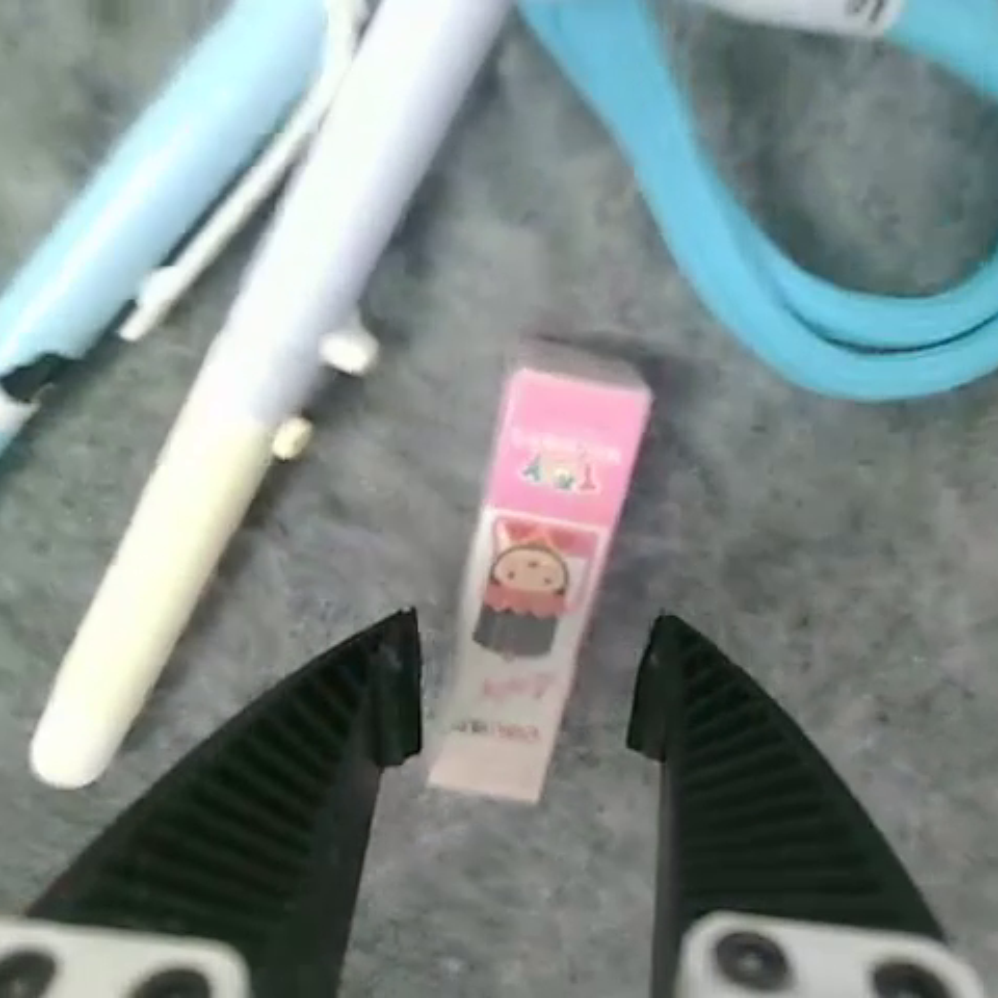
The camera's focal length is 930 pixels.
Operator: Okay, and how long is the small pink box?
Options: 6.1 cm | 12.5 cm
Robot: 6.1 cm
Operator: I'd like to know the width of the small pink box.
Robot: 1.7 cm.
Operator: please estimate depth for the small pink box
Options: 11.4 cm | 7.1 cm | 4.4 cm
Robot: 11.4 cm
